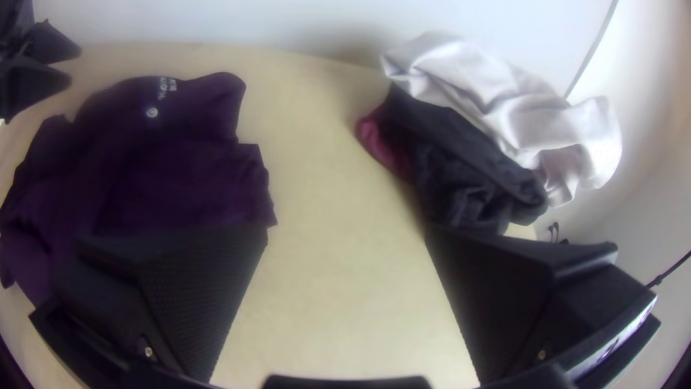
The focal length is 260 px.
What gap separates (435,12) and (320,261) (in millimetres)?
522

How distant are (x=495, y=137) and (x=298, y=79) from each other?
29.9cm

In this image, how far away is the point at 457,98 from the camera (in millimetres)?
227

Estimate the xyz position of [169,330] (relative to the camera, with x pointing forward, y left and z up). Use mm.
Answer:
(46, 43, -35)

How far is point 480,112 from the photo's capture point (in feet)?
0.70

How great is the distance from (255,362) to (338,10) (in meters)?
0.59

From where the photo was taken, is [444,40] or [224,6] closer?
[444,40]

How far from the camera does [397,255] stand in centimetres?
23.8

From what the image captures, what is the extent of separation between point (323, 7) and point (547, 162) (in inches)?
19.93

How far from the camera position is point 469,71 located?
211 mm

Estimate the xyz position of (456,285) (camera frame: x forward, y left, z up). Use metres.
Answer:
(0.084, -0.040, -0.034)

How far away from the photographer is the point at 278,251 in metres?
0.22

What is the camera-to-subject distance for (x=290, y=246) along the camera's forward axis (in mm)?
224

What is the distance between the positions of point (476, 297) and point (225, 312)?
0.08 m

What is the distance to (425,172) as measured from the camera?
10.11 inches

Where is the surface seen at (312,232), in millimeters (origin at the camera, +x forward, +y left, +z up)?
(236, 31, -36)

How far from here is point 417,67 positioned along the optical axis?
225mm

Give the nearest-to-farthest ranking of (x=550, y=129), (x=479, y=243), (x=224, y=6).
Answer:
(x=479, y=243) < (x=550, y=129) < (x=224, y=6)

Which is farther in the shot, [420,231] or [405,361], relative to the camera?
[420,231]

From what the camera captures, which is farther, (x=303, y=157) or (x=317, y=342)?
(x=303, y=157)

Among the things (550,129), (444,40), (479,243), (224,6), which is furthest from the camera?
(224,6)

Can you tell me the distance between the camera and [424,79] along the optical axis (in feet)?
0.78

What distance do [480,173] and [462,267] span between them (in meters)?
0.18
